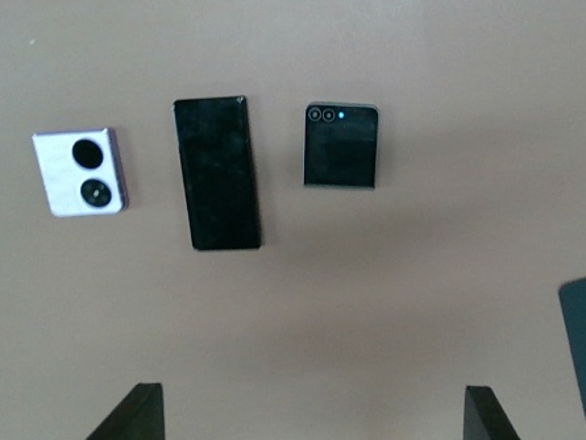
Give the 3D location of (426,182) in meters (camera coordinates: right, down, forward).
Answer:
(0.136, -0.038, 0.509)

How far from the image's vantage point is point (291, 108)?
1.645ft

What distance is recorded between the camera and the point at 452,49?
46.4 cm

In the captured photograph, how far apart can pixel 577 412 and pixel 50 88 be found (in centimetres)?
67.9

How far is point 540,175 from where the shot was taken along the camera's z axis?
1.615 feet

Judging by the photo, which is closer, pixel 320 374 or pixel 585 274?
pixel 585 274

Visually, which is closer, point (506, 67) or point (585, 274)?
point (506, 67)

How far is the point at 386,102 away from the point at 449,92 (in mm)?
62

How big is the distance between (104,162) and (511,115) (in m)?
0.404

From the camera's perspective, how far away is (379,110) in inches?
19.34

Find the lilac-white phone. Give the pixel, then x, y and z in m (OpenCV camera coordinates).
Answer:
(79, 173), at (-0.211, -0.047, 0.530)

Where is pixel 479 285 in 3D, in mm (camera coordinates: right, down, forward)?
(203, 71, 538)

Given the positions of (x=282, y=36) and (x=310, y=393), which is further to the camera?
(x=310, y=393)

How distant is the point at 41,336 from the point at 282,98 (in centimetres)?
39.1

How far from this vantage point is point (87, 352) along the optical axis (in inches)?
24.33

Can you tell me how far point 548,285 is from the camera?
52.9 cm

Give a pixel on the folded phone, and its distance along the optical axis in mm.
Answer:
(341, 145), 501 mm

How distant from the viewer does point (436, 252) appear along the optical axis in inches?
20.93

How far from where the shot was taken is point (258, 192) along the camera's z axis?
0.533 meters

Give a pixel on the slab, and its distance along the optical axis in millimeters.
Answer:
(217, 173), 520 millimeters
